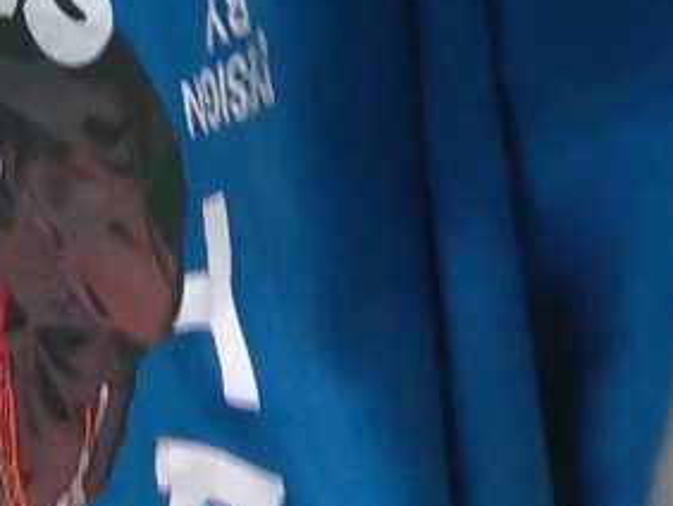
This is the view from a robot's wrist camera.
From the viewpoint of this photo, the spot at pixel x=106, y=332 is 16 centimetres away.
The distance separating the spot at pixel x=354, y=430 and the spot at pixel x=628, y=287 is roughly 4 centimetres.
The spot at pixel x=590, y=237 has a depth from the camera of 11 centimetres.
